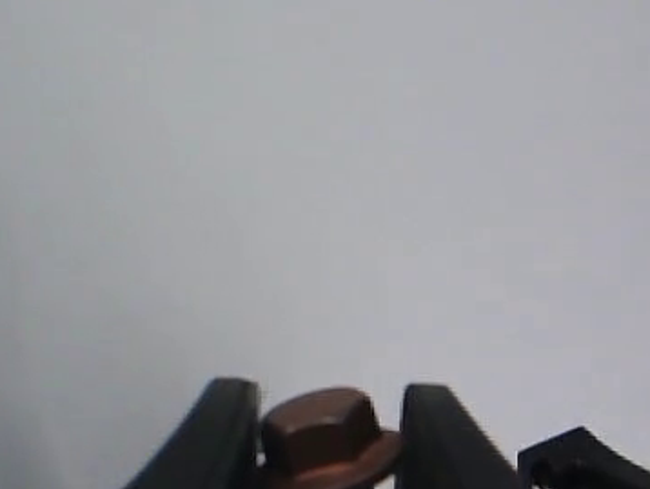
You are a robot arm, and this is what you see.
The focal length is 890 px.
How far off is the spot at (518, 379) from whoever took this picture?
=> About 51.0 cm.
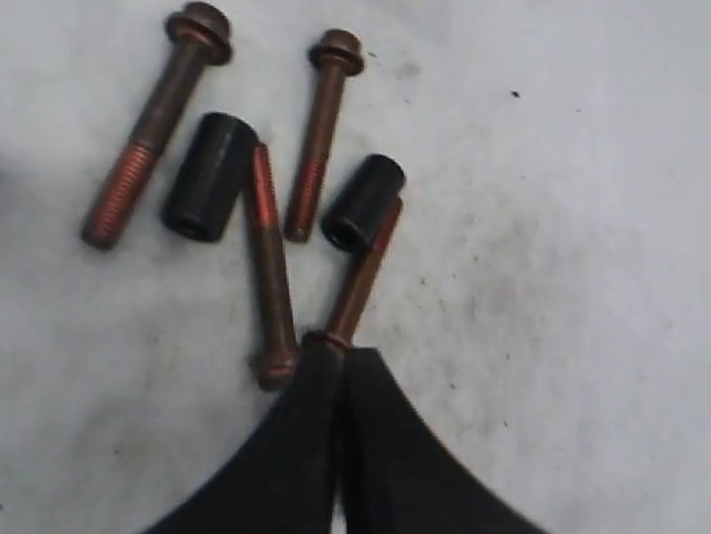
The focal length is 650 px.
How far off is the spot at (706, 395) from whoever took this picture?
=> About 47.7 cm.
